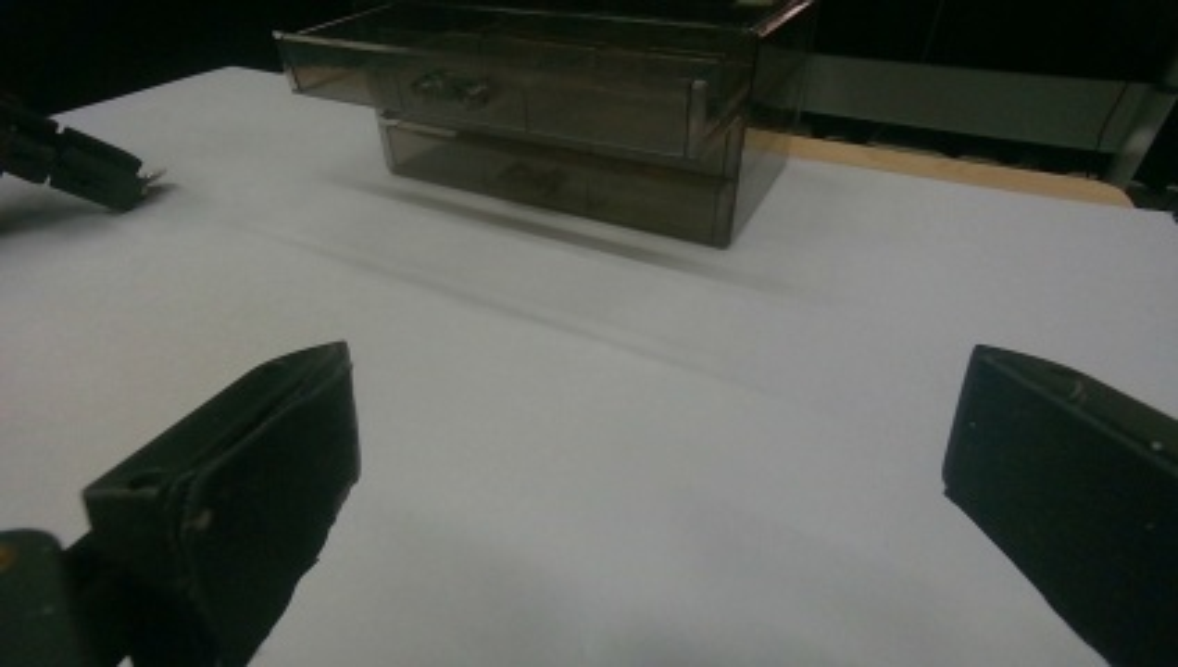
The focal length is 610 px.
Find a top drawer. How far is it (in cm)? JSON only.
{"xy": [632, 84], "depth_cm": 24.8}
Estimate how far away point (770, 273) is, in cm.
29.8
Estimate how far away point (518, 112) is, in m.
0.28
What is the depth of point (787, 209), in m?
0.35
